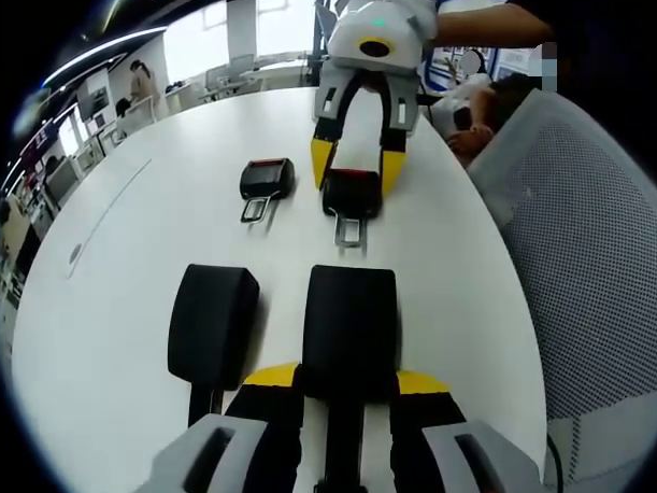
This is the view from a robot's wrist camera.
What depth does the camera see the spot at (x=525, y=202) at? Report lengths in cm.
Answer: Around 18.2 cm.
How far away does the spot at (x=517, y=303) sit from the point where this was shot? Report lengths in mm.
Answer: I'd say 141 mm.
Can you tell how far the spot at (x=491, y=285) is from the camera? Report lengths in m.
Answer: That's 0.154 m.
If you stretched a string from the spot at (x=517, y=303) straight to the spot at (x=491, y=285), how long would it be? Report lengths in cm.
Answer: 3.1 cm or so.
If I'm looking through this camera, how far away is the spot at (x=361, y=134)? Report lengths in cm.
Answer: Somewhere near 32.4 cm.
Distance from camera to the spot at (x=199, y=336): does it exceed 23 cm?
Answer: no
